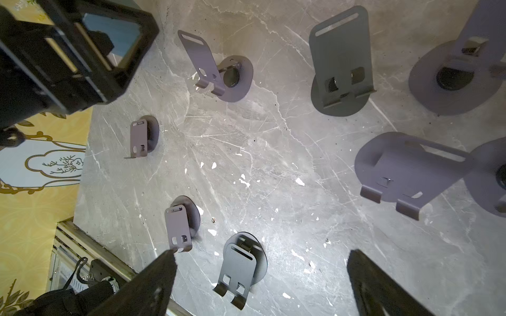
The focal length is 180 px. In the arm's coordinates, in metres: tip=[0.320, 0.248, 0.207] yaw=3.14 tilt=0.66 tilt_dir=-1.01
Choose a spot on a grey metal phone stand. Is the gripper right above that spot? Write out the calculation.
Grey metal phone stand: at (340, 46)
Where the gripper would land: (307, 204)
Gap right in the picture: about 0.048 m
Gap up in the picture: about 0.171 m
Picture right, in the arm's axes = (cos(yaw), sin(yaw)) = (cos(3.14), sin(3.14)) = (-1.000, 0.002)
Picture up, in the arm's axes = (-sin(yaw), cos(yaw)) = (-0.002, -1.000)
Move = gap right * picture right + gap up * picture up = 0.048 * (-1.000, 0.002) + 0.171 * (-0.002, -1.000) = (-0.048, -0.171) m
Goal = tip + move = (0.320, 0.248) + (-0.048, -0.171) = (0.272, 0.077) m
Distance to move = sqrt((-0.048)^2 + (-0.171)^2) = 0.178 m
Lined up (within 0.02 m)? 0.178 >= 0.02, so no
